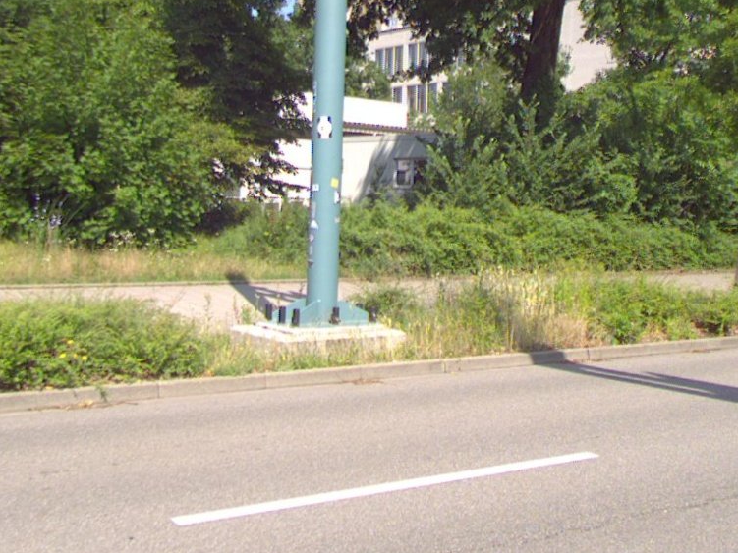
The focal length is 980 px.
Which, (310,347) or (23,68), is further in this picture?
(23,68)

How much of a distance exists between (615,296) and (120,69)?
9491 mm

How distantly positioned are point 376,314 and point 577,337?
7.94 feet

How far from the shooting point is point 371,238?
56.8 feet

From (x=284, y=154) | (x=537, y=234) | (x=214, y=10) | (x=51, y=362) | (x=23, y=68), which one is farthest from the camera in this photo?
(x=284, y=154)

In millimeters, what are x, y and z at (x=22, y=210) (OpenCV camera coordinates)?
(-6174, -1122, 17007)

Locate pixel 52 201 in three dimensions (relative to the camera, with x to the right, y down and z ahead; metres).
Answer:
(-5.86, -1.32, 17.70)

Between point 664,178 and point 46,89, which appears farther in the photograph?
point 664,178

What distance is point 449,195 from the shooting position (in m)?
19.3

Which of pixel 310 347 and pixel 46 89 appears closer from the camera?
pixel 310 347

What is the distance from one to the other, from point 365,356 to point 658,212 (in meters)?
13.7

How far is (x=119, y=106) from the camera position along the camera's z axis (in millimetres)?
16964

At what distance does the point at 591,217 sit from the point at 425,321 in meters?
10.7

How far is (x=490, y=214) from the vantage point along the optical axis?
19145 mm

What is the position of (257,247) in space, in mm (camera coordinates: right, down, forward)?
(-2124, -538, 18447)

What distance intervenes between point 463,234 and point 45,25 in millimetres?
8875

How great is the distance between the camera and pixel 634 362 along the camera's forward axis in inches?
415

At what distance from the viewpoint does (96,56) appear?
59.9 ft

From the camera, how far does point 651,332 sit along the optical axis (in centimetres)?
1219

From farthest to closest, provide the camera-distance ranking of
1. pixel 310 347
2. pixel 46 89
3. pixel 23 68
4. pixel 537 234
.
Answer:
pixel 537 234 → pixel 23 68 → pixel 46 89 → pixel 310 347

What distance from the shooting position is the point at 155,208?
55.4ft

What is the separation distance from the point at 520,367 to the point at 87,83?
10.5 metres

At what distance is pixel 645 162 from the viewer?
22.2m
